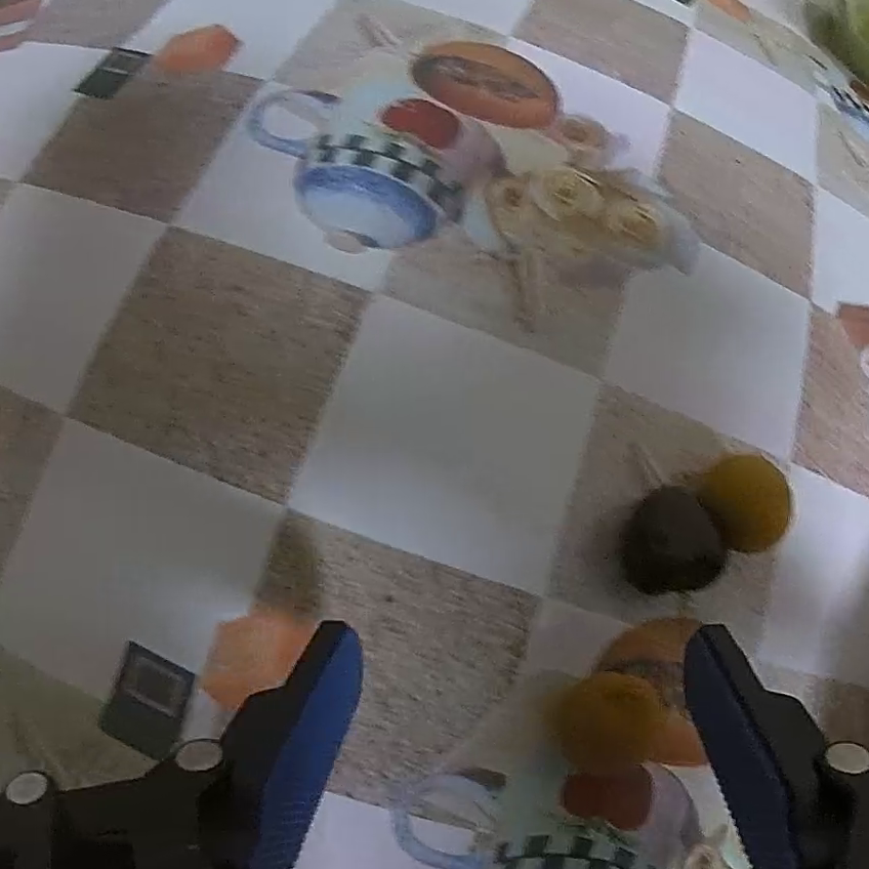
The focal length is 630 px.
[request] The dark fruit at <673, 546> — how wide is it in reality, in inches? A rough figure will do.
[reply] It measures about 1 in.
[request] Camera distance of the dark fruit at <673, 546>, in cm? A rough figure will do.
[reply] 14 cm, roughly.
